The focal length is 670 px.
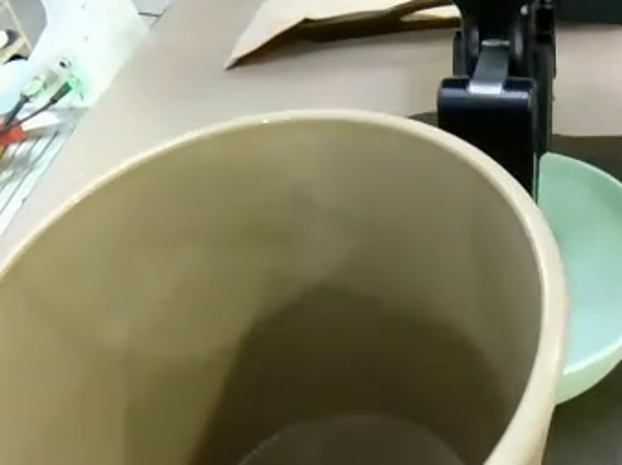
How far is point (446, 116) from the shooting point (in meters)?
0.18

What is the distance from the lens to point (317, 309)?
5.49 inches

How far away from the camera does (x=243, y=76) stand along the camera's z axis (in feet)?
1.65

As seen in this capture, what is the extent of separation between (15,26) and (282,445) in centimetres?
370.2

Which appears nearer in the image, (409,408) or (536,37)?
(409,408)

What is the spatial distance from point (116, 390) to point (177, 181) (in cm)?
4.1

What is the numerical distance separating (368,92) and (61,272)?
0.35m

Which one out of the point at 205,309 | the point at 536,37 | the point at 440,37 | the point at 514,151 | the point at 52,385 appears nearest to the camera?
the point at 52,385

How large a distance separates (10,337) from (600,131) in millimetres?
339

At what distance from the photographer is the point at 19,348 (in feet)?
0.32

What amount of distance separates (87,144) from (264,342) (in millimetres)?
396

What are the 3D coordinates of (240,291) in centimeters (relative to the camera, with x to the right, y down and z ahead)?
(-1.4, 1.2, 13.3)

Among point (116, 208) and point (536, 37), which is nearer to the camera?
point (116, 208)

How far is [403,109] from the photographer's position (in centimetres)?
41.0

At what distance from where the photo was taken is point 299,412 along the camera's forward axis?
0.515 ft

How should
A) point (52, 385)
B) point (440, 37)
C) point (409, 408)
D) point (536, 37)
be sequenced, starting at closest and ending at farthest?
point (52, 385)
point (409, 408)
point (536, 37)
point (440, 37)

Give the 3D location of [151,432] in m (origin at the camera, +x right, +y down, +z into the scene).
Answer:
(-0.033, 0.040, 0.128)

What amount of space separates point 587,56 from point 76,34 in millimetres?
644

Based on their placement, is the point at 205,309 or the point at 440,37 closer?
the point at 205,309

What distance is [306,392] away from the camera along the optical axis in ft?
0.51

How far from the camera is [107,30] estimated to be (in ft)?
2.70

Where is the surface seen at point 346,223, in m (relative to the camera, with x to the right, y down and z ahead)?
(0.007, -0.002, 0.125)

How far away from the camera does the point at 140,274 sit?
4.72 inches
